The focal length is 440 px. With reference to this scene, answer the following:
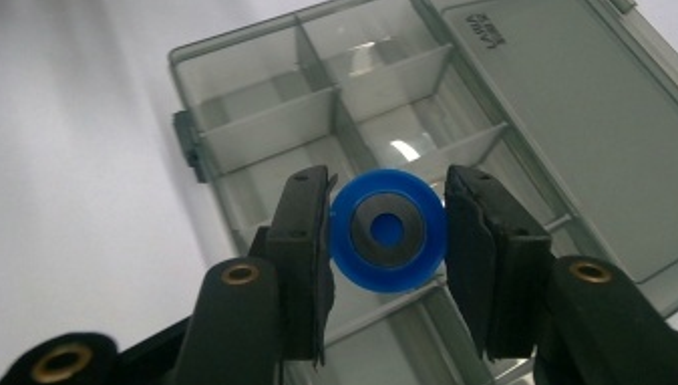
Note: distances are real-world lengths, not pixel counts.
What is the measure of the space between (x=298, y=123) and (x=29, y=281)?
0.468 ft

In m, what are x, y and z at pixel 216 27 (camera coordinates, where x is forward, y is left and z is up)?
(0.261, 0.074, 0.100)

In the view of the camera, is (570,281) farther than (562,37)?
No

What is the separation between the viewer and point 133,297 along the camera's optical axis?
0.202 metres

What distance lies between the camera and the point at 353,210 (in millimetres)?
88

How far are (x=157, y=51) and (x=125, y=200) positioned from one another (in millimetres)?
92

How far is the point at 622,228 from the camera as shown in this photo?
0.721 feet

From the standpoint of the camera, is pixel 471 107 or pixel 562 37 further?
pixel 562 37

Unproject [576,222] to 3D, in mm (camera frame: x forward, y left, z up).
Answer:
(177, -97, -12)

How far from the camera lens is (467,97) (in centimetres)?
24.4

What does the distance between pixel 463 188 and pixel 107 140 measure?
8.23 inches

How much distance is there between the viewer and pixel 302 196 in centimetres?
8.2

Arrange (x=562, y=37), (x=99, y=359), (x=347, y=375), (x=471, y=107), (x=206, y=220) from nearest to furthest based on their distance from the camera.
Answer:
(x=99, y=359) < (x=347, y=375) < (x=206, y=220) < (x=471, y=107) < (x=562, y=37)

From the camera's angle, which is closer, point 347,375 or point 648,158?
point 347,375

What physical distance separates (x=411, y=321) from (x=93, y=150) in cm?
18.2

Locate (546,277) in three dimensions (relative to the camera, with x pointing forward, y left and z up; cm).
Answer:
(6.8, -3.2, -1.3)

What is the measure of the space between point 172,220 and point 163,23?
0.126 m

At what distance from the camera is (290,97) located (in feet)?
0.800

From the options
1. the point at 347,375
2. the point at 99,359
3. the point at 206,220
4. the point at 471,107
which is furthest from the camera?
the point at 471,107

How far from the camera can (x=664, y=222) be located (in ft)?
0.727

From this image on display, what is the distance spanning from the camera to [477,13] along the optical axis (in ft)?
0.890

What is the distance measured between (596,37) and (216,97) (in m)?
0.235

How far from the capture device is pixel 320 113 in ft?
0.696
